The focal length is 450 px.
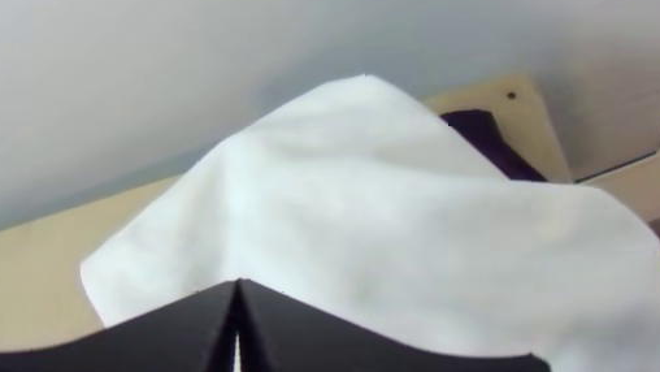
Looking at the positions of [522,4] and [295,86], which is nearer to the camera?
[522,4]

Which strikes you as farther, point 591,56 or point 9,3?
point 591,56

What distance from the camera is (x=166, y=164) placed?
1.660 feet

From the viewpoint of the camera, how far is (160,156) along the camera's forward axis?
493 millimetres

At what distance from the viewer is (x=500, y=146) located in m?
0.292

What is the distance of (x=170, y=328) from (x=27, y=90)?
446mm

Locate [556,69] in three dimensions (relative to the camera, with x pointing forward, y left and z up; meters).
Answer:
(0.435, -0.255, 0.122)

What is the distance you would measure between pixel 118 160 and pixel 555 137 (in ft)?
1.516

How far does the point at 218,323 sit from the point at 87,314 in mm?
397

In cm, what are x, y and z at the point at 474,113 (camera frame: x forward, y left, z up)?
(30.7, -10.5, 5.0)

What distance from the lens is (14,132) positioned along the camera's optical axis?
0.431 meters

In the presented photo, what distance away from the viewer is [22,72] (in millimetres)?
363

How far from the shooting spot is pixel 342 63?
0.409 metres

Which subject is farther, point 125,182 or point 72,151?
point 125,182

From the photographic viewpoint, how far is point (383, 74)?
42.2 cm

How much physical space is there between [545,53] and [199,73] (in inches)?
13.92

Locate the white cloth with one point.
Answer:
[398, 229]

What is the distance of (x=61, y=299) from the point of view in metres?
0.409
